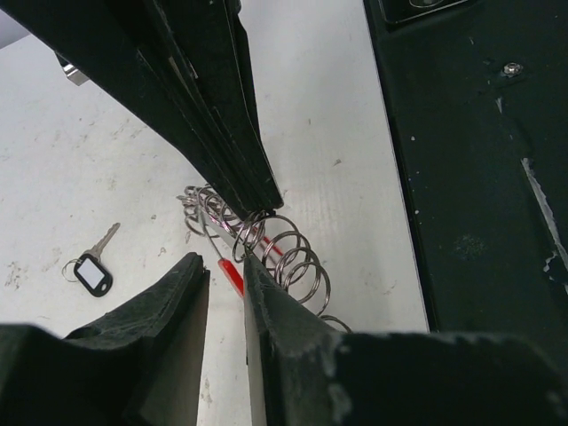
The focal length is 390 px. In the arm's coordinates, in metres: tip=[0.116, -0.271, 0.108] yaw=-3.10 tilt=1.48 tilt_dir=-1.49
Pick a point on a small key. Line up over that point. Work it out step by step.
Small key: at (90, 271)
Spot straight below the gripper: (296, 334)
Error right in the image ≈ -0.172 m
Error up in the image ≈ 0.070 m
Image right, in the arm's axes = (cos(yaw), sin(yaw)) = (cos(-3.10), sin(-3.10)) = (-0.999, -0.042)
Image up, in the arm's axes = (-sin(yaw), cos(yaw)) = (0.042, -0.999)
Move = error right × image right + error up × image up = -0.172 × (-0.999, -0.042) + 0.070 × (0.042, -0.999) = (0.175, -0.063) m
Target = tip + move = (0.116, -0.271) + (0.175, -0.063) = (0.291, -0.334) m
Length of the move = √(0.175² + (-0.063)²) = 0.186 m
Lined up before the move (within 0.02 m)? 0.186 ≥ 0.02, so no
